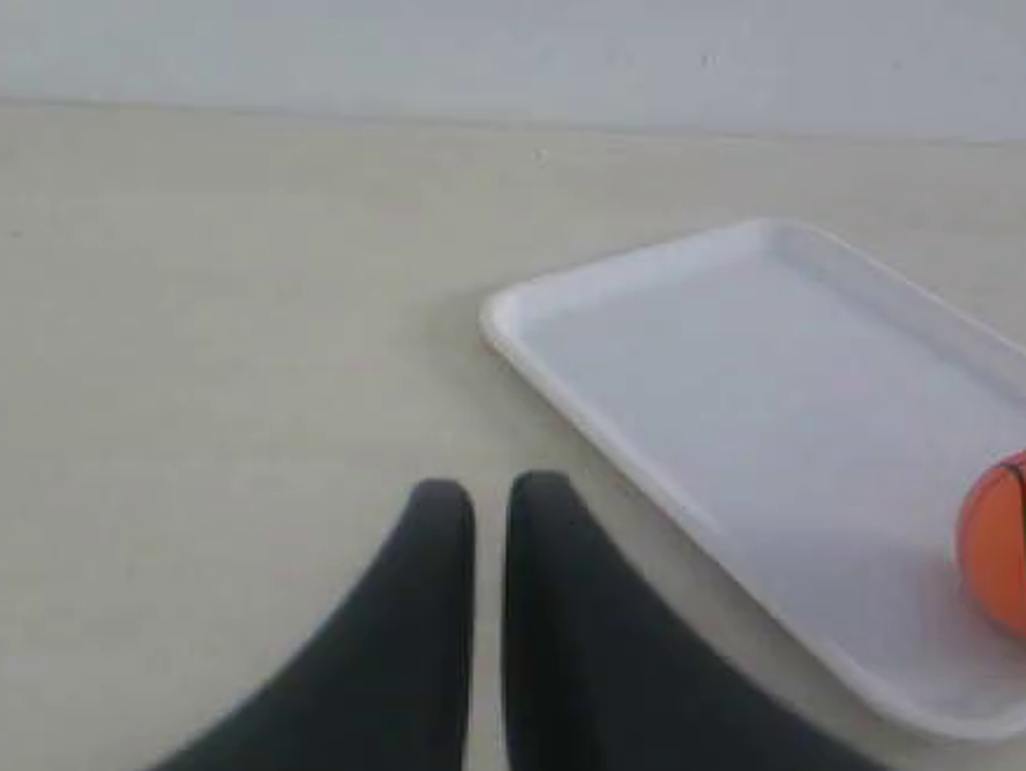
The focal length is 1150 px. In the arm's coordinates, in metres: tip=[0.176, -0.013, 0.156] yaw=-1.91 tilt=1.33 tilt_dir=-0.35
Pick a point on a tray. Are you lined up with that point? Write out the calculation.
Tray: pixel (750, 392)
Where the gripper would land if lowered straight down: below the image
Error right in the image ~ 0.120 m
Error up in the image ~ 0.294 m
Image right, in the arm's axes = (cos(yaw), sin(yaw)) = (cos(-1.91), sin(-1.91)) = (-0.333, -0.943)
Image up, in the arm's axes = (-sin(yaw), cos(yaw)) = (0.943, -0.333)
Move = error right * image right + error up * image up = 0.120 * (-0.333, -0.943) + 0.294 * (0.943, -0.333) = (0.237, -0.211) m
Goal = tip + move = (0.176, -0.013) + (0.237, -0.211) = (0.413, -0.224) m
Distance to move = sqrt(0.237**2 + (-0.211)**2) = 0.317 m
Lined up (within 0.02 m)? 0.317 >= 0.02, so no
